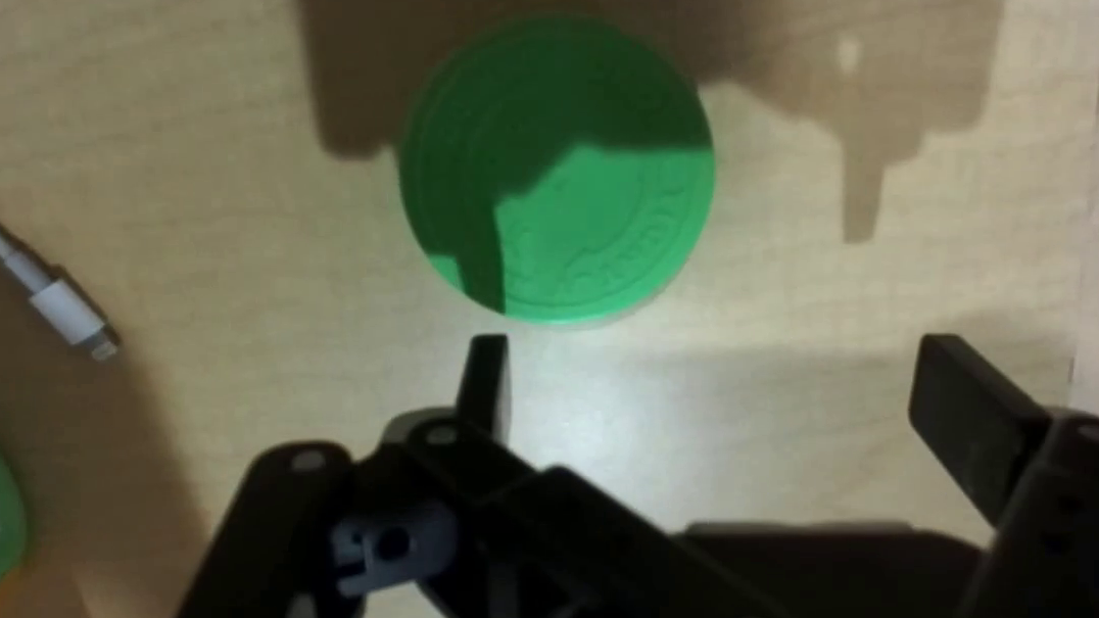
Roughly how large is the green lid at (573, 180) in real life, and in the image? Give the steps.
True size ≈ 7.1 cm
Endpoints: (417, 95), (694, 246)
Size in the image = √((694 - 417)² + (246 - 95)²) = 315 px
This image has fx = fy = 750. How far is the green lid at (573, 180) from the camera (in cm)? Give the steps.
Depth = focal length · true size / size in the image = 750 · 7.1 / 315 = 16.9 cm
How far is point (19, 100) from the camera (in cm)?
17.1
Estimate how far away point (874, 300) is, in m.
0.205
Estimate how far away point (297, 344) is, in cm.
19.8
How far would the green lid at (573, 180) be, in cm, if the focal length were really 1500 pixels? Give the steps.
Depth = focal length · true size / size in the image = 1500 · 7.1 / 315 = 33.8 cm
